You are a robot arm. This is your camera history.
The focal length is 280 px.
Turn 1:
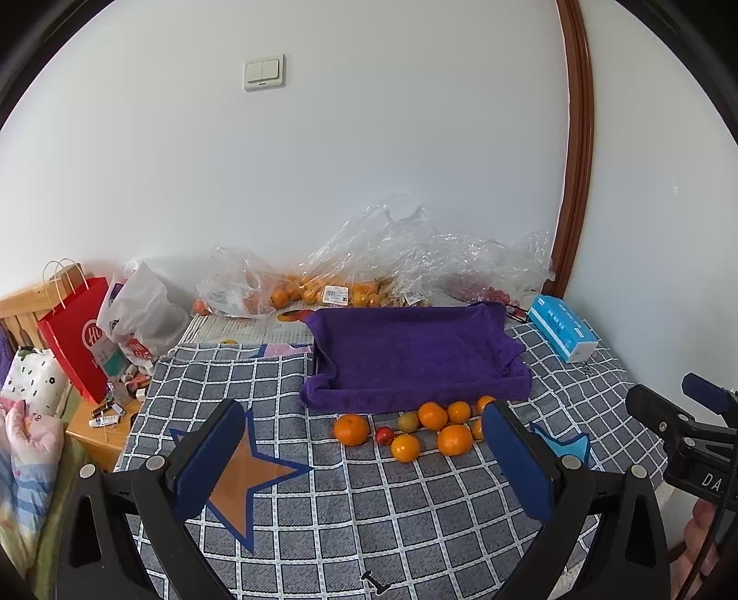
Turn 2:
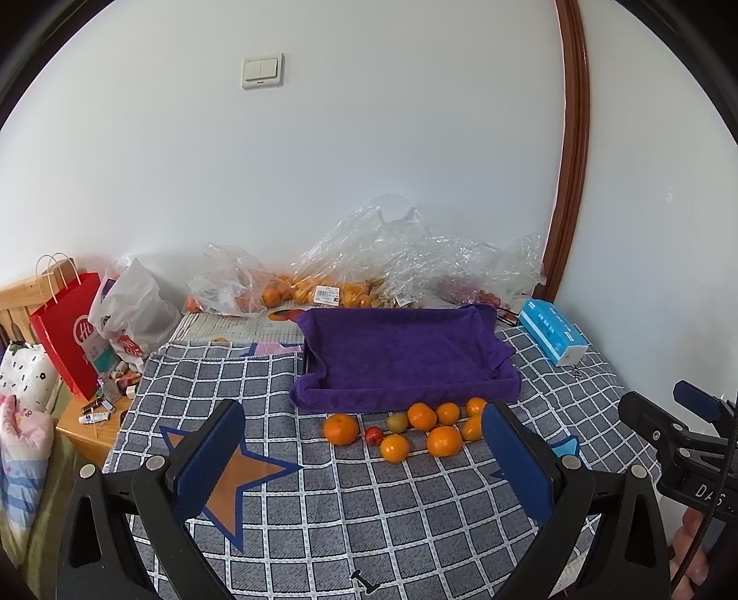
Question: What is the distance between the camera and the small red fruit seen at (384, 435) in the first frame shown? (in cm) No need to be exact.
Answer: Its depth is about 32 centimetres.

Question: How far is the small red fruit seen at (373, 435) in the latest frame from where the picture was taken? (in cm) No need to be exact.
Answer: Around 32 centimetres.

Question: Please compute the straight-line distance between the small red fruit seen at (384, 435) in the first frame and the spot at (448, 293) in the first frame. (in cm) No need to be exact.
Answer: Around 36 centimetres, point to point.

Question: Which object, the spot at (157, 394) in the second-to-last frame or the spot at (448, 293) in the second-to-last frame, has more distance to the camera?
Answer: Probably the spot at (448, 293) in the second-to-last frame.

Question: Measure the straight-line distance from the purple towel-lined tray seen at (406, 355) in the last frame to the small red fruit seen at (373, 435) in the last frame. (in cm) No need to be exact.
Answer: Close to 18 centimetres.

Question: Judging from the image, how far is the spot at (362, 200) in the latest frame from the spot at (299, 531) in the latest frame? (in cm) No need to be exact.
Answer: Close to 60 centimetres.

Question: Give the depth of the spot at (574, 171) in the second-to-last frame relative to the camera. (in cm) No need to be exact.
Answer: Approximately 52 centimetres.

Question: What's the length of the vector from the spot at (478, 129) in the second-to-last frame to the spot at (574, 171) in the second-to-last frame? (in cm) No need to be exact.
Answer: Roughly 31 centimetres.

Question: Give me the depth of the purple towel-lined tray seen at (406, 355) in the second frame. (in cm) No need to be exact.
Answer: Roughly 47 centimetres from the viewpoint.

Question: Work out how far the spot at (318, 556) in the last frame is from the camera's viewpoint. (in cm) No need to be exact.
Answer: I'd estimate 20 centimetres.

